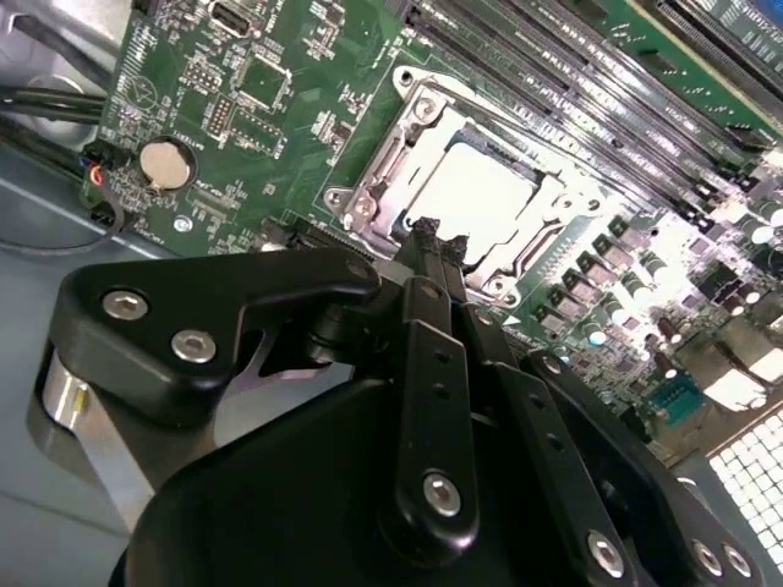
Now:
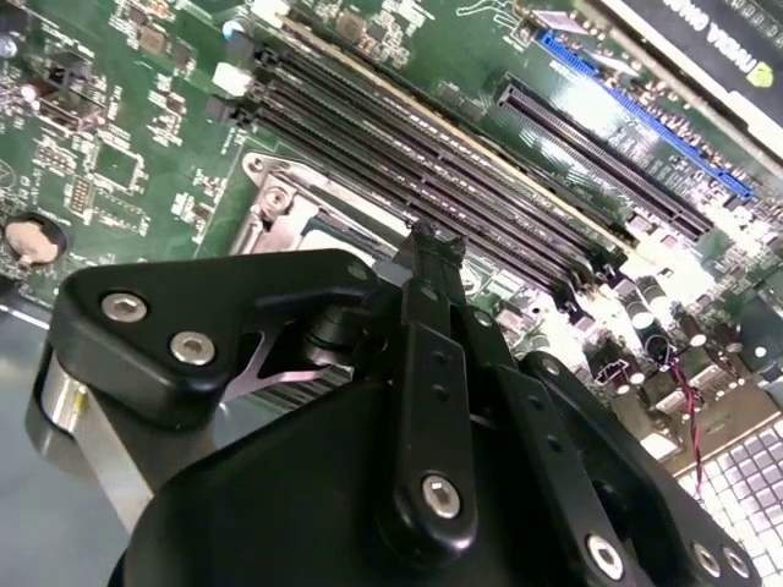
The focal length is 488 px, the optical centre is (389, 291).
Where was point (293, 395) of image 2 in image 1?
hidden
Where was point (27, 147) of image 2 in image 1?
[176, 64]
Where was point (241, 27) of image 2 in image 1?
out of view
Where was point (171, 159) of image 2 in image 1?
[321, 74]
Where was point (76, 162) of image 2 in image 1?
[223, 79]
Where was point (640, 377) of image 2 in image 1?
[755, 296]
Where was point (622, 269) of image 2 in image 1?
[753, 175]
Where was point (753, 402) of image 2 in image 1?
out of view
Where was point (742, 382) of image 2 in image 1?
out of view
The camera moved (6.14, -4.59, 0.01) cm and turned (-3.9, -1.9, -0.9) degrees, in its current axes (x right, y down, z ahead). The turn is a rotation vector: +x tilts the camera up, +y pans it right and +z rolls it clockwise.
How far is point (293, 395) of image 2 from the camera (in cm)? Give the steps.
Match in image 1: hidden, so can't triangulate
Depth ≈ 23.8 cm
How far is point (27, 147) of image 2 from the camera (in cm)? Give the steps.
Match in image 1: (176, 64)
Lens distortion: small
Without the rotation = (176, 64) rotated by (3.9, 1.9, 0.9) degrees = (192, 22)
Parallax in x = 192 - 27 = 165 px
Pixels from centre = 192 - 389 = -197 px
Depth = (focal length × move right - pixels from centre × move ahead) / parallax = (488 × 6.14 - (-197) × 0.01) / 165 = (2996.32 - (-1.97)) / 165 = 2998.29 / 165 = 18.2 cm
